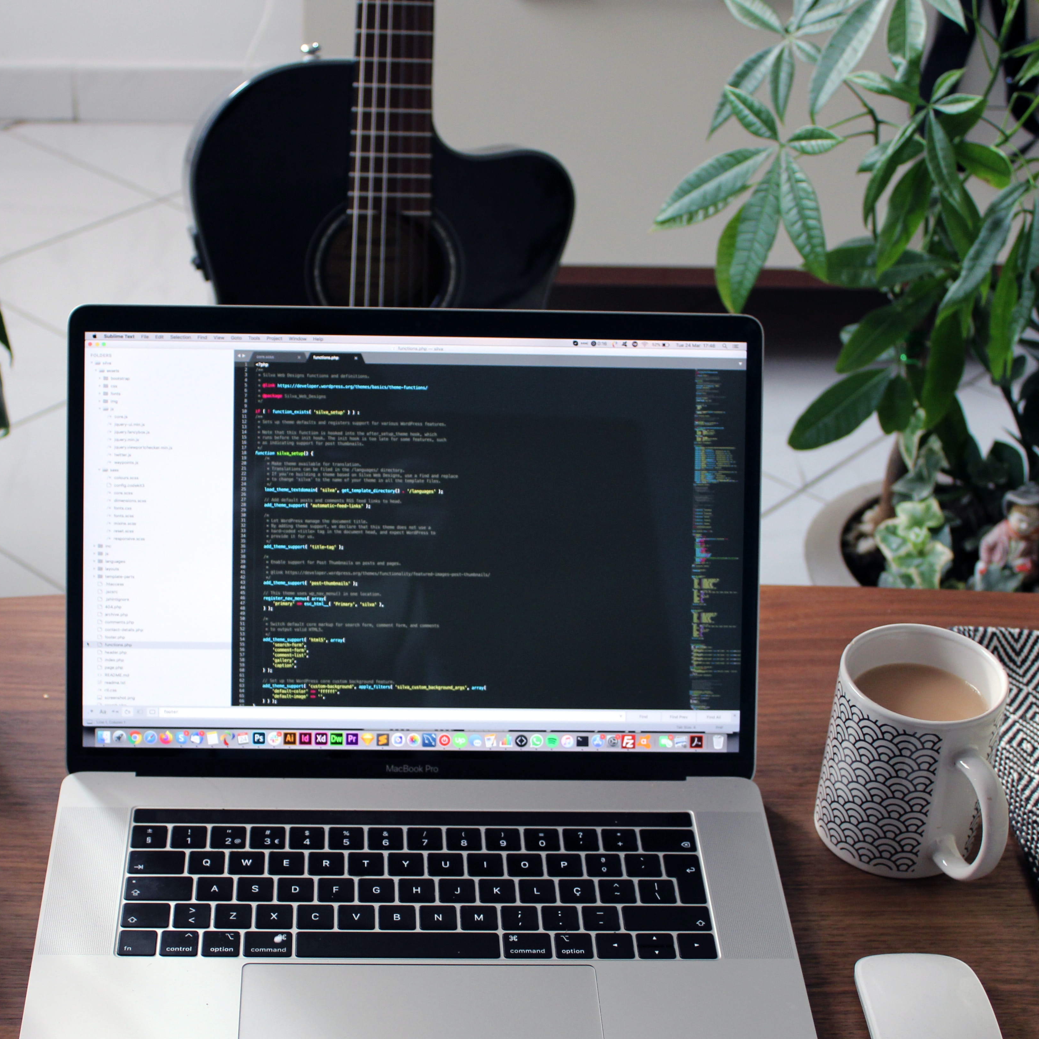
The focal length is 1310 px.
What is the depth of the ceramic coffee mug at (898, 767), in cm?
73.8
